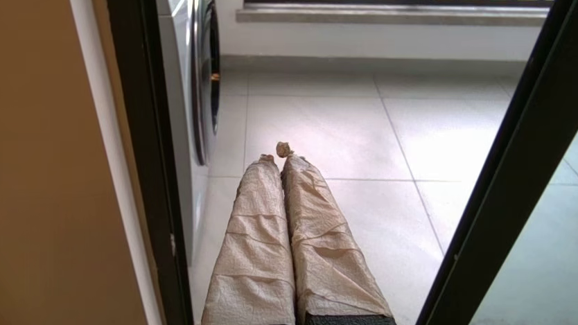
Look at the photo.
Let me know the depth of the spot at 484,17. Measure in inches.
83.1 inches

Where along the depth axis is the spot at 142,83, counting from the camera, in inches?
20.4 inches

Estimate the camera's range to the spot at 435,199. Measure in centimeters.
154.1 centimeters

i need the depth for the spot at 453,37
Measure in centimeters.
216.2 centimeters

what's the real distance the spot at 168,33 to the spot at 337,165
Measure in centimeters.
95.5 centimeters

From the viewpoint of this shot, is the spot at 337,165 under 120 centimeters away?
No

